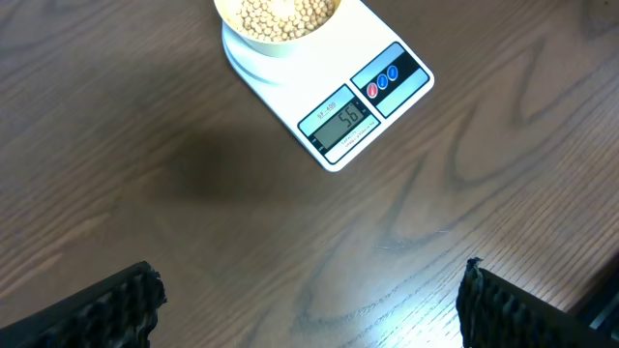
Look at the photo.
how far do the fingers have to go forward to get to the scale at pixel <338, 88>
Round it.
10 in
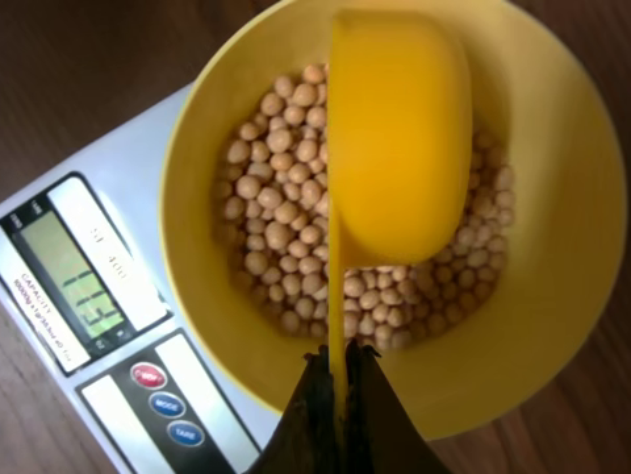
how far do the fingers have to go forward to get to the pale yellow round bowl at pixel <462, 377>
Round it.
1 in
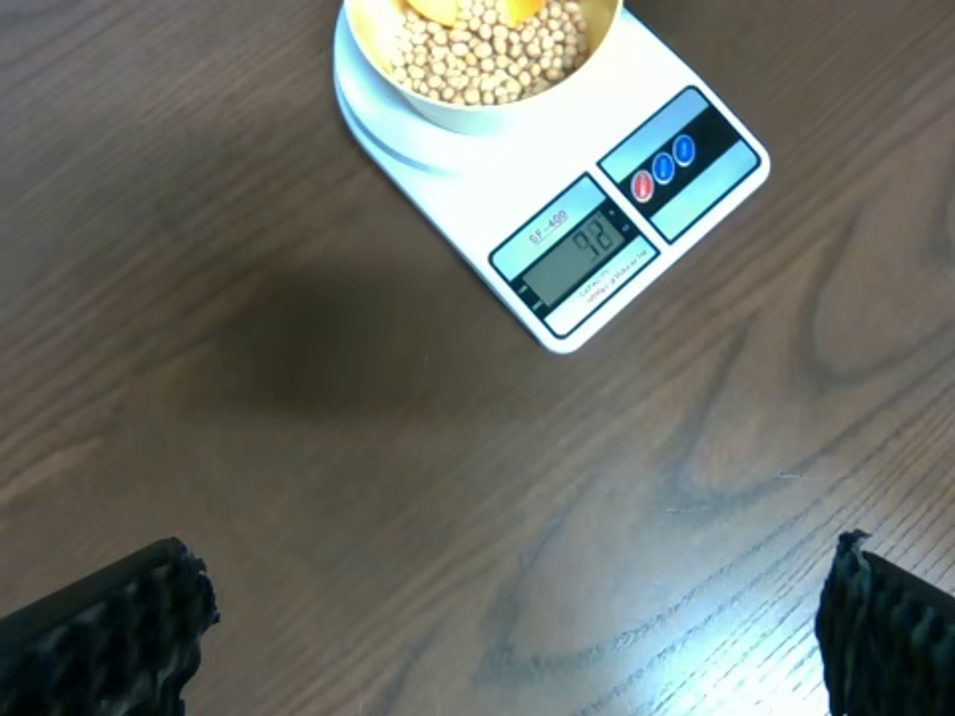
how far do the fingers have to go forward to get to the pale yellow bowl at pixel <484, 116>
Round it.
9 in
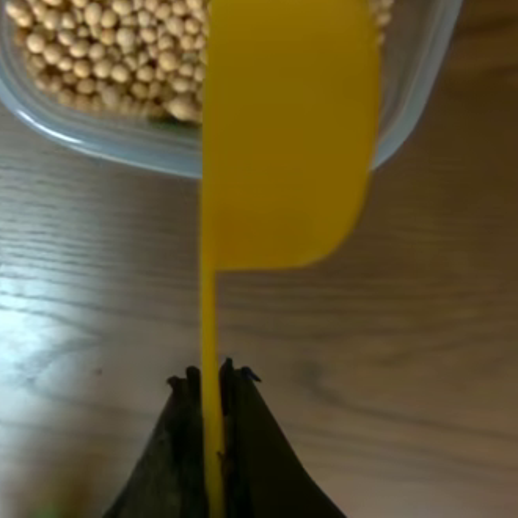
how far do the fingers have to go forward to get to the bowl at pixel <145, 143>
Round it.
4 in
